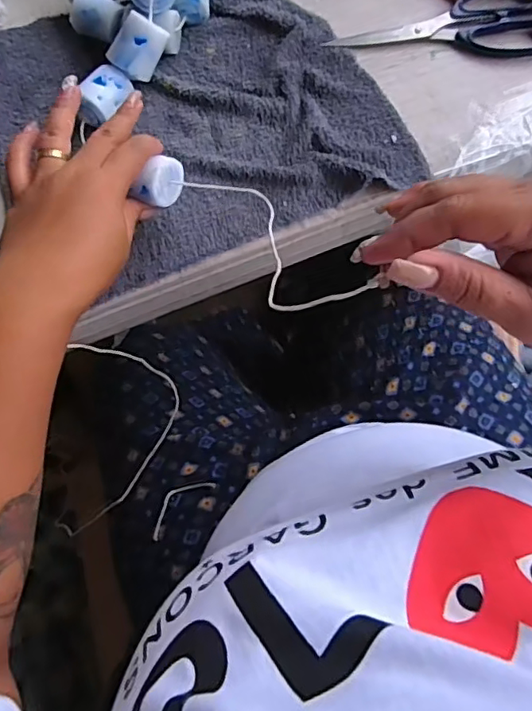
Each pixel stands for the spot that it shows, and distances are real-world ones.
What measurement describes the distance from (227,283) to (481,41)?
0.290m

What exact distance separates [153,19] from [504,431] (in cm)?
43.7

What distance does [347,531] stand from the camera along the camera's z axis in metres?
0.263

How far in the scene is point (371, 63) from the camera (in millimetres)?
421

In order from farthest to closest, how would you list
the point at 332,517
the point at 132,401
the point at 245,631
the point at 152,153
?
the point at 132,401 → the point at 152,153 → the point at 332,517 → the point at 245,631

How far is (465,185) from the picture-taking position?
229 millimetres

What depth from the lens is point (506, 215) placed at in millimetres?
210

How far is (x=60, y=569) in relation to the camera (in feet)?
2.562

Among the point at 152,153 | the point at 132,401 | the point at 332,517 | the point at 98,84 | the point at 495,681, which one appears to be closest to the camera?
the point at 495,681

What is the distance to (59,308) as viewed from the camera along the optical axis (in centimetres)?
29.9

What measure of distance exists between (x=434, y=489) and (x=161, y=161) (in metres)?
0.255

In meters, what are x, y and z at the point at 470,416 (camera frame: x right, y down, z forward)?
(0.163, 0.043, 0.460)

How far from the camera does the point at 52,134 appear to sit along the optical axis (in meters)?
0.315

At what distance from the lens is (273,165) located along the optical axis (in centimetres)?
39.7

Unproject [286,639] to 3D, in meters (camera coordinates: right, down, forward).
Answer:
(0.007, 0.098, 0.217)

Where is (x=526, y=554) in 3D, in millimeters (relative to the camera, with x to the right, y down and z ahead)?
(96, 71, 224)

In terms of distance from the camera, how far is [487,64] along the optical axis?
0.414 m

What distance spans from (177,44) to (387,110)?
190 millimetres

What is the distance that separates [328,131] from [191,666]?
0.345 m

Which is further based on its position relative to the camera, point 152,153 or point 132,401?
point 132,401

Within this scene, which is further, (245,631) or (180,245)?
(180,245)

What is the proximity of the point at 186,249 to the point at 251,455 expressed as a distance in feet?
0.616

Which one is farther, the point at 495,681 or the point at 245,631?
the point at 245,631
